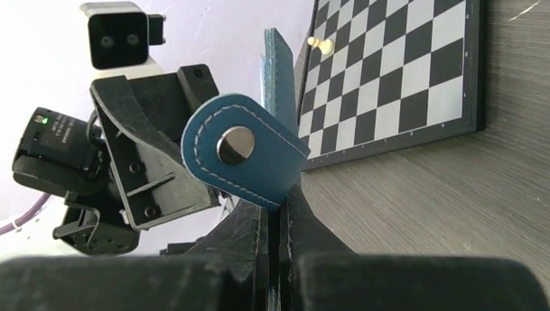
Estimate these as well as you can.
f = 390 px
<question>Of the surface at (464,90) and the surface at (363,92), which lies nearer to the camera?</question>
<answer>the surface at (464,90)</answer>
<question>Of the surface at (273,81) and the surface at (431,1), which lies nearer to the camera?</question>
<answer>the surface at (273,81)</answer>
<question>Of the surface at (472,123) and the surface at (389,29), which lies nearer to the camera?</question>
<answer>the surface at (472,123)</answer>
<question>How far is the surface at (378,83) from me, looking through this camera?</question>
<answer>40.7 cm</answer>
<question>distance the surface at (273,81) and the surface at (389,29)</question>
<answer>32.9 cm</answer>
